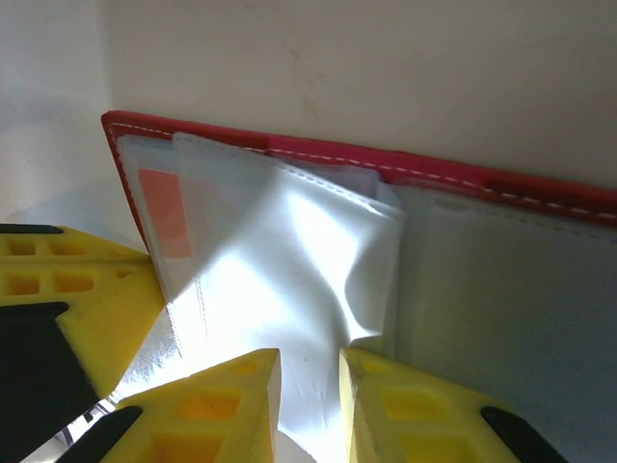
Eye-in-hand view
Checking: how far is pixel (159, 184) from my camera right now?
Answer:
3.8 in.
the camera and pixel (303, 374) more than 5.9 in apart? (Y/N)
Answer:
N.
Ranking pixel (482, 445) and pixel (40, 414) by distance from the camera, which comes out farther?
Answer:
Pixel (40, 414).
